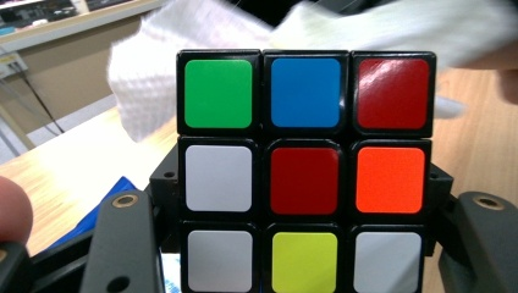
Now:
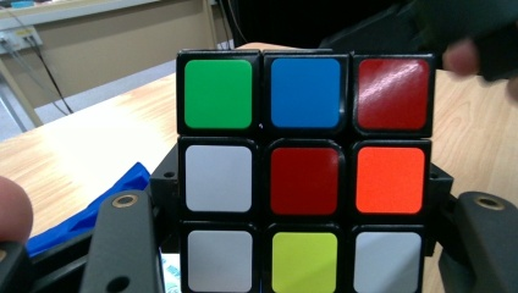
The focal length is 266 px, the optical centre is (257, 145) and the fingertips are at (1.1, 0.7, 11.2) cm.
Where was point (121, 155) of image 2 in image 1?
[110, 171]
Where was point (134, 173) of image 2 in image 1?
[120, 187]
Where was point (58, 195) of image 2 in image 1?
[49, 218]
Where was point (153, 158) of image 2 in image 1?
[142, 170]
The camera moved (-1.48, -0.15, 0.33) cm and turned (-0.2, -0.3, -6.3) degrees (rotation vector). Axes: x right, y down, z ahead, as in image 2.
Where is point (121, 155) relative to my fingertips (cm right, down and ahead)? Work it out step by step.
Match in image 1: (110, 171)
Lens distortion: small
Without the rotation = (110, 171) rotated by (0.2, 0.3, 6.3) degrees = (110, 154)
Disparity in x = 110 - 121 = -11 px
Pixels from centre = 110 - 257 = -147 px
Depth = (focal length * move right - pixels from centre * move ahead) / disparity = (266 * (-1.48) - (-147) * 0.33) / (-11) = (-393.68 - (-48.51)) / (-11) = -345.17 / (-11) = 31.4 cm
Right of the camera = (x - centre x) * depth / focal length = (121 - 257) * 31.4 / 266 = -16.1 cm
Down from the camera = (y - centre y) * depth / focal length = (155 - 145) * 31.4 / 266 = 1.2 cm
From the fingertips = (right, down, depth) - fingertips = (-16.1, 1.2, 31.4) - (1.1, 0.7, 11.2) = (-17.2, 0.5, 20.2) cm
Between the fingers? no
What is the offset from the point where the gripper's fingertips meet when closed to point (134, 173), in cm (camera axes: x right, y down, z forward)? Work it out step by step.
Match in image 1: (120, 187)
Lens distortion: small
Without the rotation = (120, 187) rotated by (0.2, 0.3, 6.3) degrees = (118, 171)
Disparity in x = 118 - 134 = -16 px
Pixels from centre = 118 - 257 = -139 px
Depth = (focal length * move right - pixels from centre * move ahead) / disparity = (266 * (-1.48) - (-139) * 0.33) / (-16) = (-393.68 - (-45.87)) / (-16) = -347.81 / (-16) = 21.7 cm
Right of the camera = (x - centre x) * depth / focal length = (134 - 257) * 21.7 / 266 = -10.0 cm
Down from the camera = (y - centre y) * depth / focal length = (173 - 145) * 21.7 / 266 = 2.3 cm
From the fingertips = (right, down, depth) - fingertips = (-10.0, 2.3, 21.7) - (1.1, 0.7, 11.2) = (-11.1, 1.6, 10.5) cm
Between the fingers? no
